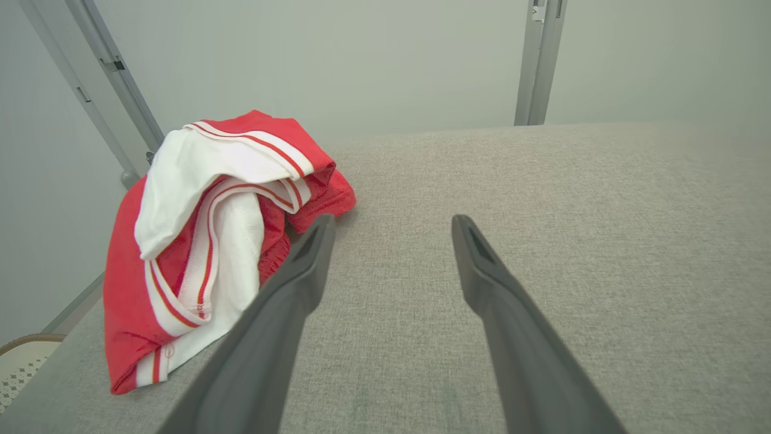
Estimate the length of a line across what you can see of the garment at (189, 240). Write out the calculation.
Physical size ≈ 18.9 cm
Endpoints: (104, 325), (302, 129)
Size in pixels = √((302 − 104)² + (325 − 129)²) = 279 px
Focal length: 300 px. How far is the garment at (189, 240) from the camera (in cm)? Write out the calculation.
Depth = focal length × physical size ÷ size in pixels = 300 × 18.9 ÷ 279 = 20.3 cm
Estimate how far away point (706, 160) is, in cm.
28.3
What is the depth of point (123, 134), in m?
0.752
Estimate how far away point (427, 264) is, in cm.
22.3
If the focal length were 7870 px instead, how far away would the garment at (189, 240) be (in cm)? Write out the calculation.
Depth = focal length × physical size ÷ size in pixels = 7870 × 18.9 ÷ 279 = 533.1 cm
